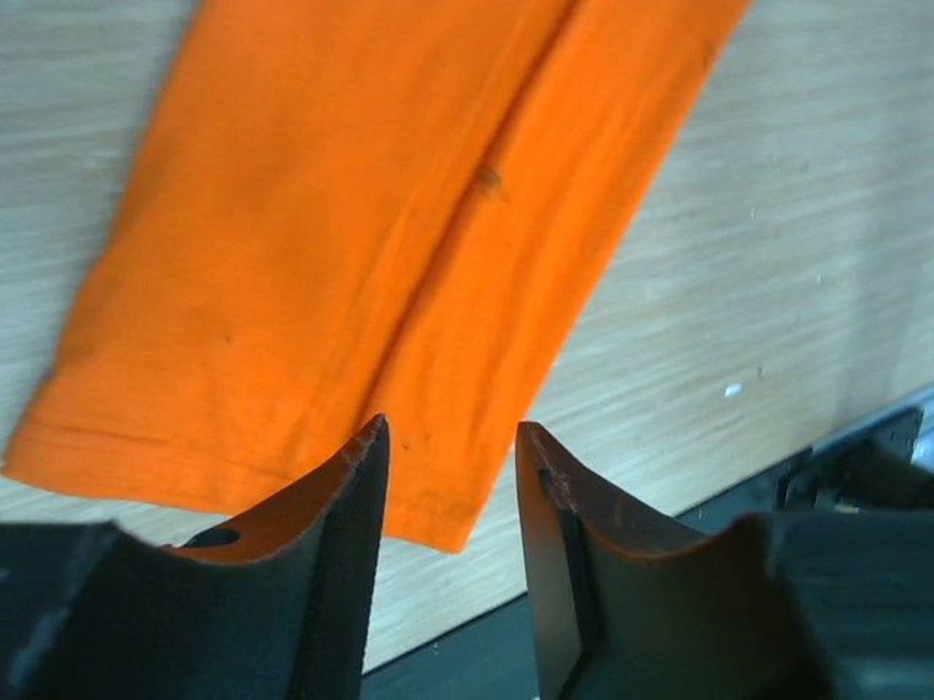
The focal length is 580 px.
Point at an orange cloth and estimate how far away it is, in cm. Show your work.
Position in the image: (381, 197)
Edge pixels: (145, 138), (571, 321)
Size in pixels = √((571 - 145)² + (321 - 138)²) = 464 px
True size ≈ 21.5 cm
Depth = focal length · true size / size in pixels = 580 · 21.5 / 464 = 26.9 cm
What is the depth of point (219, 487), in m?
0.256
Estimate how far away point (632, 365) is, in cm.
36.0
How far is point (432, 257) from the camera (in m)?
0.270
